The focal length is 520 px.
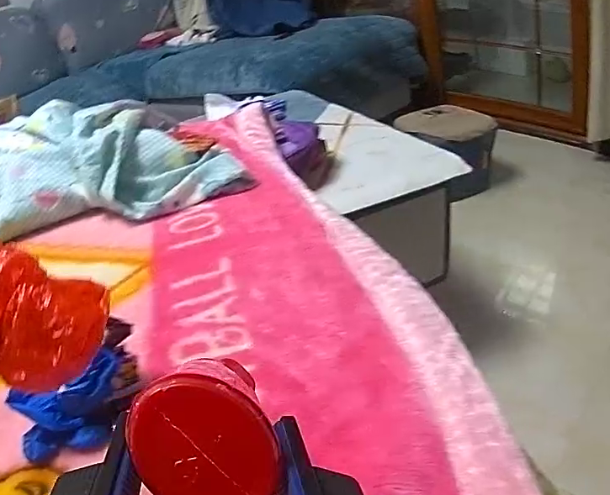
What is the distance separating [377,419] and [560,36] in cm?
226.5

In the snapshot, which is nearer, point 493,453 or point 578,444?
point 493,453

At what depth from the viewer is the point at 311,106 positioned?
1.26 m

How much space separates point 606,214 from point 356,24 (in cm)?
123.3

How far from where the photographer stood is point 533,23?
201.1 centimetres

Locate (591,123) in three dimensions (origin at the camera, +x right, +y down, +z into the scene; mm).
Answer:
(1135, -503, 1760)

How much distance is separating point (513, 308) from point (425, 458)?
1029mm

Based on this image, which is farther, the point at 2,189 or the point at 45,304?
the point at 2,189

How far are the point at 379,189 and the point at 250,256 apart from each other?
45.1 centimetres

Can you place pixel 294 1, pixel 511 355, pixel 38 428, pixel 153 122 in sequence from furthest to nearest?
1. pixel 294 1
2. pixel 511 355
3. pixel 153 122
4. pixel 38 428

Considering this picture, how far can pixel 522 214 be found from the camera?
152.8cm

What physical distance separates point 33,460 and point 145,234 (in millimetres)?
277

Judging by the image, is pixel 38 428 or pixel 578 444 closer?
pixel 38 428

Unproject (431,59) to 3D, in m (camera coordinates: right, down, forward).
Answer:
(0.639, -0.915, 2.356)

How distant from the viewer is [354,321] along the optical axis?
347 millimetres

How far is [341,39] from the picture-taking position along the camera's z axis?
1903 mm

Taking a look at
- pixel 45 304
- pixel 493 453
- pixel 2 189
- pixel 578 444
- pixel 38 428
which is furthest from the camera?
pixel 578 444

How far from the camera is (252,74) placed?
5.644 feet

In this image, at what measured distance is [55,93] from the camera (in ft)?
7.05

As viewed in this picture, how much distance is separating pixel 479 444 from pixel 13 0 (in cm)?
322.8

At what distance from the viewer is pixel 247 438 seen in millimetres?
94

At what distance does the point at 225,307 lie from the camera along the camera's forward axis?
0.38m

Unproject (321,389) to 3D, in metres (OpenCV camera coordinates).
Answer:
(0.011, 0.083, 0.298)
